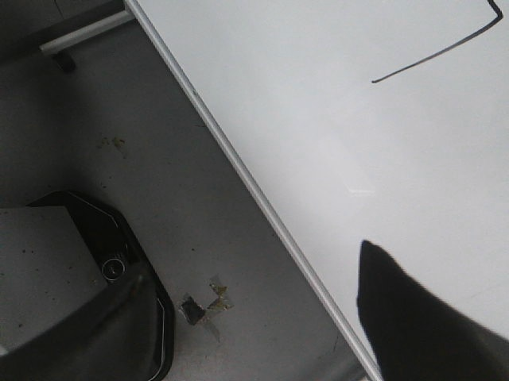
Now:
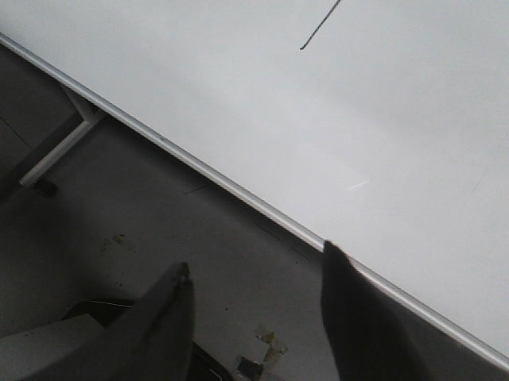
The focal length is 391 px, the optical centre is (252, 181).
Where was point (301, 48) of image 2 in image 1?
[373, 81]
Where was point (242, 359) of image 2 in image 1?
[189, 299]
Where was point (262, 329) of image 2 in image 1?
[217, 280]
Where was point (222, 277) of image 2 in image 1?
[200, 219]
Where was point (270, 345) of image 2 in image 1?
[218, 297]
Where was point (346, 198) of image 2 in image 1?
[347, 239]
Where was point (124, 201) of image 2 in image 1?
[136, 108]
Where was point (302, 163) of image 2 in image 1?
[321, 187]
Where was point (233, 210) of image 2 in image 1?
hidden
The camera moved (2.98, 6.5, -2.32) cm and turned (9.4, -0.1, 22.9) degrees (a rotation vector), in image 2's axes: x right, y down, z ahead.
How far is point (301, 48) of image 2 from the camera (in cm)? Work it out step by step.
In image 1: (373, 81)
Lens distortion: small
Corrected for the turn = (373, 81) rotated by (-9.4, 0.1, -22.9) degrees = (335, 108)
Disparity in y = 108 - 48 = 60 px
Pixels from centre = 108 - 181 = -73 px
Depth = (focal length * move down - pixels from centre * move ahead) / disparity = (391 * 6.5 - (-73) * (-2.32)) / 60 = (2541.5 - 169.36) / 60 = 2372.14 / 60 = 39.5 cm
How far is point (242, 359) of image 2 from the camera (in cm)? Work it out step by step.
In image 1: (189, 299)
Lens distortion: small
Corrected for the turn = (189, 299) rotated by (-9.4, 0.1, -22.9) degrees = (253, 388)
Disparity in y = 388 - 359 = 29 px
Pixels from centre = 388 - 181 = 207 px
Depth = (focal length * move down - pixels from centre * move ahead) / disparity = (391 * 6.5 - 207 * (-2.32)) / 29 = (2541.5 - (-480.24)) / 29 = 3021.74 / 29 = 104.2 cm
